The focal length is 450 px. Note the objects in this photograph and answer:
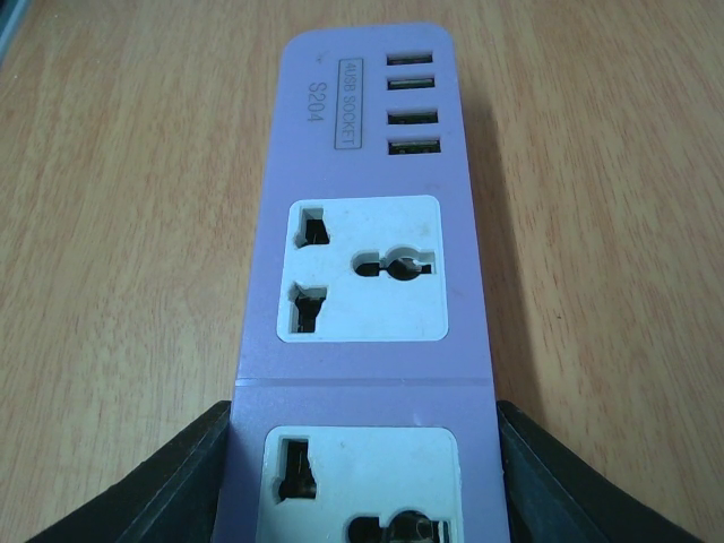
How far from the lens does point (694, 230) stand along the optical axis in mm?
121

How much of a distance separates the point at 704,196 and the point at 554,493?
0.356 ft

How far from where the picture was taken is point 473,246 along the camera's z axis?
3.59 inches

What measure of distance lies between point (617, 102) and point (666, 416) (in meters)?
0.099

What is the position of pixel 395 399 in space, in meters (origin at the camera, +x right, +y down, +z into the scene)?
(0.006, 0.023, 0.078)

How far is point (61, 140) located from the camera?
168 millimetres

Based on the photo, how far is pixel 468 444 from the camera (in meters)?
0.071

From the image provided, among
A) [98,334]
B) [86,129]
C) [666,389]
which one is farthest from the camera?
[86,129]

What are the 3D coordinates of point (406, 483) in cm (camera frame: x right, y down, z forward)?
(0.8, 3.5, 7.3)

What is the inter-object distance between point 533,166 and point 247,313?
0.099 meters

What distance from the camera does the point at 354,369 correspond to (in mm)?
81

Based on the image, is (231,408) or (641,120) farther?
(641,120)

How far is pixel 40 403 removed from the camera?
12.1 centimetres

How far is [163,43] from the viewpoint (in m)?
0.188

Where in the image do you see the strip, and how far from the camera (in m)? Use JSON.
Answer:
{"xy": [363, 215], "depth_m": 0.097}

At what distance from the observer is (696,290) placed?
114 mm

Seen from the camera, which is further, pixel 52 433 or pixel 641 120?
pixel 641 120

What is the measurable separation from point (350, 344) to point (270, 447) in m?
0.023
